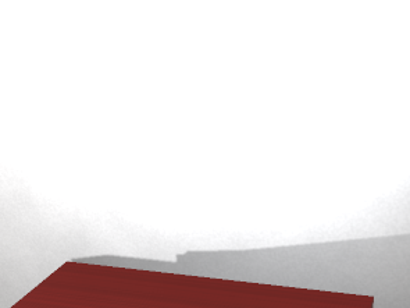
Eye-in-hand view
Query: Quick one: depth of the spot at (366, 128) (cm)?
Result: 12.4 centimeters.
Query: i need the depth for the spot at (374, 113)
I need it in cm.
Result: 12.3 centimeters.
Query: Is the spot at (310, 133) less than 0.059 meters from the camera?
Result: No.
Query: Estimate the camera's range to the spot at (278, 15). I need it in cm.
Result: 12.4 centimeters.
